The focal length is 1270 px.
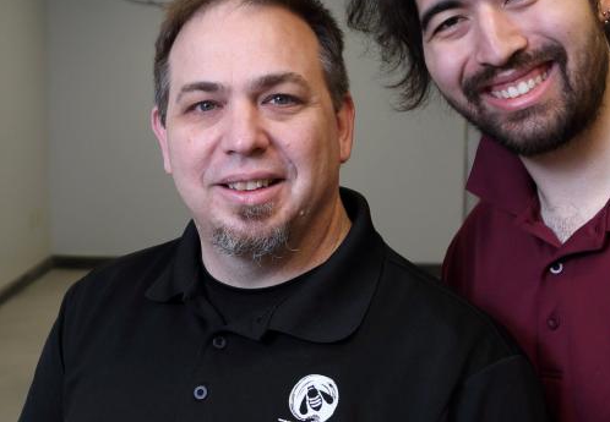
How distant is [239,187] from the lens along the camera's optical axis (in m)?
1.46

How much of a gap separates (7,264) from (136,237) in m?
1.40

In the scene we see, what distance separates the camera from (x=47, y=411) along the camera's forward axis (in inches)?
61.5

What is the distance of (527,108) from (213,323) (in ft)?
1.41

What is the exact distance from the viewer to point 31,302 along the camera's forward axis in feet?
27.0

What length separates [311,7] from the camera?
5.07 ft

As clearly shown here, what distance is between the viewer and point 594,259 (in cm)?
144

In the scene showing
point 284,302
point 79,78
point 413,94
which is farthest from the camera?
point 79,78

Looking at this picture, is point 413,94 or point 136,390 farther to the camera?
point 413,94

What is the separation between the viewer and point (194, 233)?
1585mm

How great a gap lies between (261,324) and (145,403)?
163 millimetres

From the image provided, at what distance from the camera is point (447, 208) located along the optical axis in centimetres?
947

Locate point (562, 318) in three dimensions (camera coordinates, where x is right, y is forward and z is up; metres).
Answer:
(0.29, 1.45, -0.12)

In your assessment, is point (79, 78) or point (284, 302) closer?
point (284, 302)

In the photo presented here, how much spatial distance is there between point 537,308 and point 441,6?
1.19ft

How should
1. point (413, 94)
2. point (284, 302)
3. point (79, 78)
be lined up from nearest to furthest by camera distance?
point (284, 302)
point (413, 94)
point (79, 78)

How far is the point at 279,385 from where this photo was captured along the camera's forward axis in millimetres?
1387

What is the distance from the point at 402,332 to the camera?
55.2 inches

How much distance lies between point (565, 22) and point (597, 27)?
7 centimetres

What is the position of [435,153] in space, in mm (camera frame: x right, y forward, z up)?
(948, 9397, 417)

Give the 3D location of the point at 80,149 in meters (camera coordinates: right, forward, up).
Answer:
(-1.69, 9.52, 0.46)

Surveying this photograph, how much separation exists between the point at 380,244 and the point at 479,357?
241 mm

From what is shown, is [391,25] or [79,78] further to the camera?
[79,78]
